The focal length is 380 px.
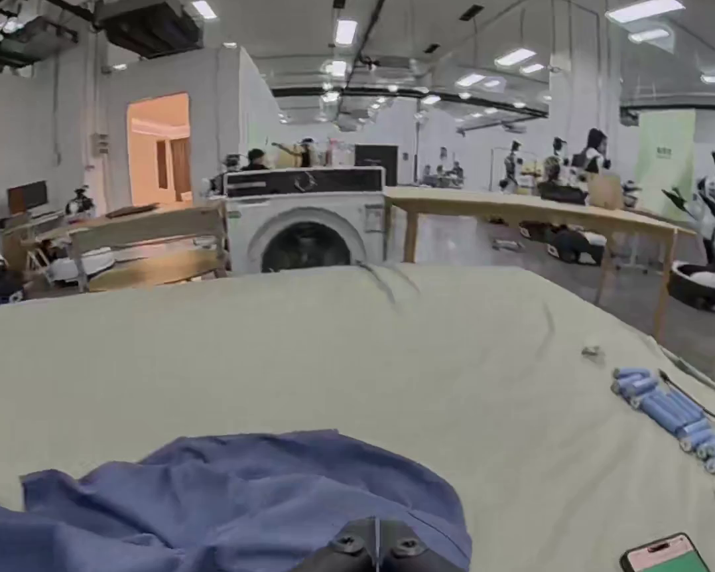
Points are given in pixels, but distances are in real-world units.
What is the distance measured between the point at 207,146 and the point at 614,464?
6581mm

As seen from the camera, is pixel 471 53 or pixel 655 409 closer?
pixel 655 409

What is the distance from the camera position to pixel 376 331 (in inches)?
24.03

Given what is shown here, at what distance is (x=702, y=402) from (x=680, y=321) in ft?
9.380

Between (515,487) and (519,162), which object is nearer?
(515,487)

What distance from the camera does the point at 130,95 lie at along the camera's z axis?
521.1 cm

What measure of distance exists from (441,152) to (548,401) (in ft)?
25.842

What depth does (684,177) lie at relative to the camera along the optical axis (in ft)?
10.490

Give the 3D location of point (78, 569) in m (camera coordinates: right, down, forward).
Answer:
(-0.222, 0.201, 0.179)

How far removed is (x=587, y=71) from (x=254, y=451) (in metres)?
7.347

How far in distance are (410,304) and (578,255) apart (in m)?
3.804

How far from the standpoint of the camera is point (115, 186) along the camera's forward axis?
219.14 inches

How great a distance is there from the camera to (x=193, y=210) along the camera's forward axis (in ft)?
4.616

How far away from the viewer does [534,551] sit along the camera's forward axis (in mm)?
215

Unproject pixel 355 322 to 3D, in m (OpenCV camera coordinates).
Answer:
(-0.004, 0.062, 0.643)

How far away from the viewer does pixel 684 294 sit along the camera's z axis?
2635 mm

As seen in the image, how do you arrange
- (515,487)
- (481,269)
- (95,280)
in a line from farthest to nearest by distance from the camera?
1. (95,280)
2. (481,269)
3. (515,487)

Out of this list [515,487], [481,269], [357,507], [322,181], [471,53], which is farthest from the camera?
[471,53]

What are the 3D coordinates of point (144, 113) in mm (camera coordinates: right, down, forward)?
(-3557, -3066, 5435)

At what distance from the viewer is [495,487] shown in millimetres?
285

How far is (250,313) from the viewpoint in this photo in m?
0.704

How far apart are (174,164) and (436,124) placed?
199.97 inches

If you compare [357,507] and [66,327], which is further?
[66,327]
